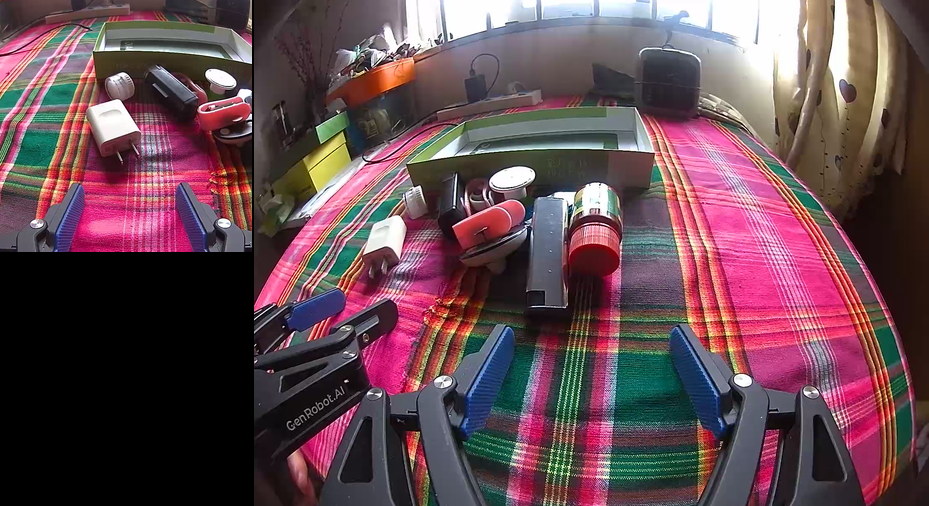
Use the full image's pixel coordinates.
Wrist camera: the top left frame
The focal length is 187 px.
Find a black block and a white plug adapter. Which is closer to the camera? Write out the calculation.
Black block: at (174, 92), depth ≈ 15.8 cm
White plug adapter: at (113, 127), depth ≈ 13.7 cm
Compare the depths: 13.7 < 15.8
Closer to the camera: white plug adapter
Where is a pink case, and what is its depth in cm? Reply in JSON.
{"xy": [224, 114], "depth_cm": 14.0}
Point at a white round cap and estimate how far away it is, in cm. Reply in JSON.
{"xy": [221, 79], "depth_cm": 16.3}
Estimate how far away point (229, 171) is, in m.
0.132
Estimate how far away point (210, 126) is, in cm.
14.8
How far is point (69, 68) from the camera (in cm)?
23.7
